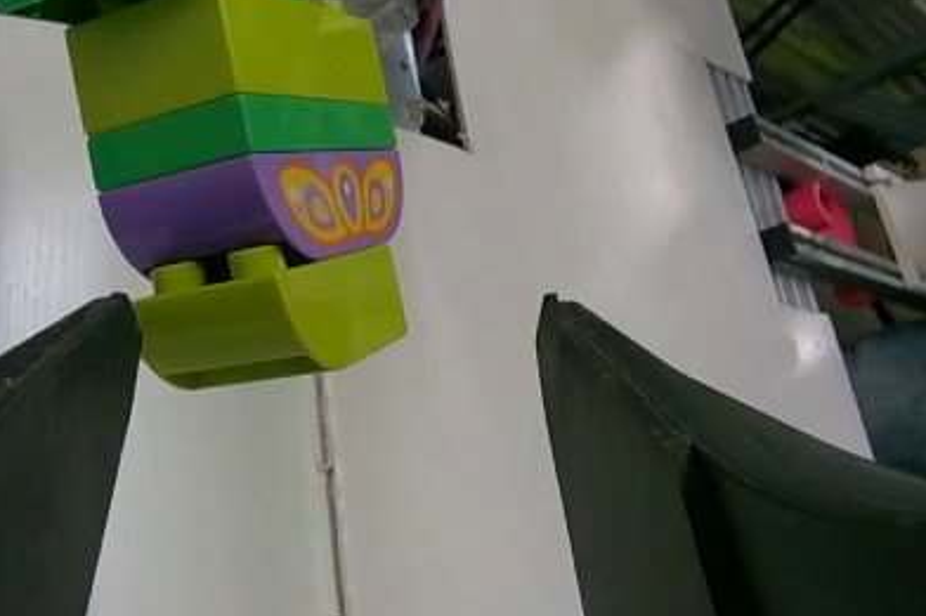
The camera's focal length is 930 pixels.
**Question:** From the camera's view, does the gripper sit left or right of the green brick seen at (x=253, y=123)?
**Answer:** right

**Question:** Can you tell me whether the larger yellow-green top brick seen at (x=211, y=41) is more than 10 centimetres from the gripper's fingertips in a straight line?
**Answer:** no

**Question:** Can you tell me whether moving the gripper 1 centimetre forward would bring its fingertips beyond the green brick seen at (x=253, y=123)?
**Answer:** no

